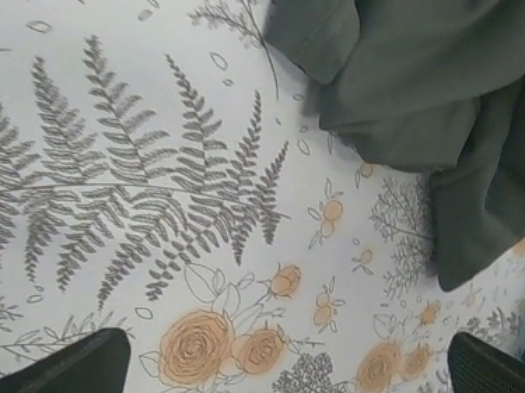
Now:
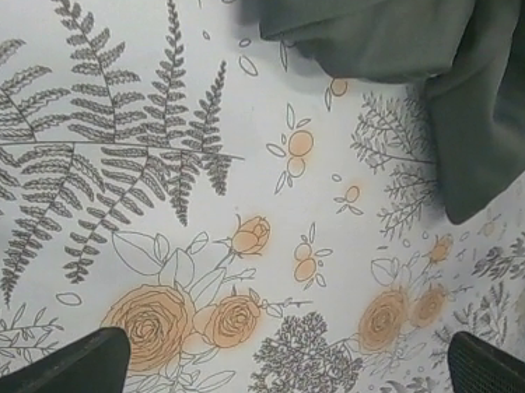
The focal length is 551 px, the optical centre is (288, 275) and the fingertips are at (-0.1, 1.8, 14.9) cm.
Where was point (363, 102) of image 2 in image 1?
[382, 184]
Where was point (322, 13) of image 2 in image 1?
[369, 115]
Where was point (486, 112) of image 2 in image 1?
[479, 202]
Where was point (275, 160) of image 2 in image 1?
[312, 221]
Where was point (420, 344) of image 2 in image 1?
out of view
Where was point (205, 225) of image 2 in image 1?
[253, 267]
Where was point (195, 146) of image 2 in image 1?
[256, 203]
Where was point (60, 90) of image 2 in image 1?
[172, 149]
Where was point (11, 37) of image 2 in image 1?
[148, 108]
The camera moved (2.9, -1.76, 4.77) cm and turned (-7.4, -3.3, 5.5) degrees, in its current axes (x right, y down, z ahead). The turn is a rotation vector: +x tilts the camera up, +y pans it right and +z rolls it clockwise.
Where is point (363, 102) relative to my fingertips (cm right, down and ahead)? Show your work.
Match in image 1: (382, 184)
Lens distortion: small
Corrected for the turn = (382, 184) rotated by (7.4, 3.3, -5.5) degrees = (405, 97)
Parallax in x = 405 - 363 = 42 px
Pixels from centre = 405 - 288 = 117 px
Depth = (focal length * move right - pixels from centre * move ahead) / parallax = (551 * 2.9 - 117 * 4.77) / 42 = (1597.9 - 558.09) / 42 = 1039.81 / 42 = 24.8 cm
Right of the camera = (x - centre x) * depth / focal length = (363 - 288) * 24.8 / 551 = 3.4 cm
Down from the camera = (y - centre y) * depth / focal length = (102 - 275) * 24.8 / 551 = -7.8 cm
Offset = (right, down, depth) - fingertips = (3.4, -7.8, 24.8) - (-0.1, 1.8, 14.9) = (3.5, -9.6, 9.9) cm
Between the fingers? no
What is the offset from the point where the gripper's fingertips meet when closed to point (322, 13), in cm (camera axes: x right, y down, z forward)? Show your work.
Match in image 1: (369, 115)
Lens distortion: small
Corrected for the turn = (369, 115) rotated by (7.4, 3.3, -5.5) degrees = (386, 23)
Parallax in x = 386 - 322 = 64 px
Pixels from centre = 386 - 288 = 98 px
Depth = (focal length * move right - pixels from centre * move ahead) / parallax = (551 * 2.9 - 98 * 4.77) / 64 = (1597.9 - 467.46) / 64 = 1130.44 / 64 = 17.7 cm
Right of the camera = (x - centre x) * depth / focal length = (322 - 288) * 17.7 / 551 = 1.1 cm
Down from the camera = (y - centre y) * depth / focal length = (13 - 275) * 17.7 / 551 = -8.4 cm
Offset = (right, down, depth) - fingertips = (1.1, -8.4, 17.7) - (-0.1, 1.8, 14.9) = (1.2, -10.2, 2.8) cm
Between the fingers? no
